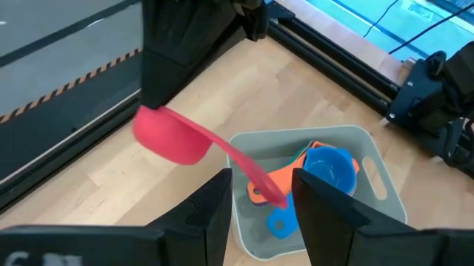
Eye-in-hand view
Input: my fingertips and the pale grey basket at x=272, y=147, less than 5.1 inches apart?
Output: No.
